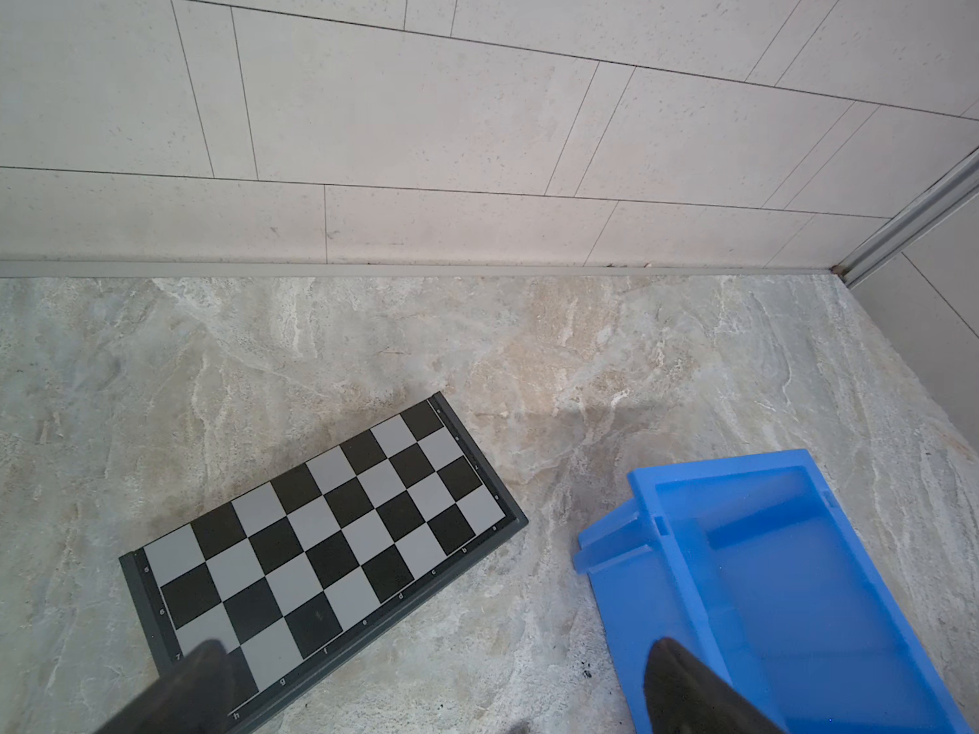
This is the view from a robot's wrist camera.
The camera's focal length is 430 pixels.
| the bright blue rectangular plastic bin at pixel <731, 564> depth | 37.0 cm |
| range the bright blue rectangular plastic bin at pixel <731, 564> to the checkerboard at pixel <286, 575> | 35.9 cm |
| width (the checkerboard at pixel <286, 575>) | 12.0 cm |
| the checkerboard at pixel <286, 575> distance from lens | 28.1 cm |
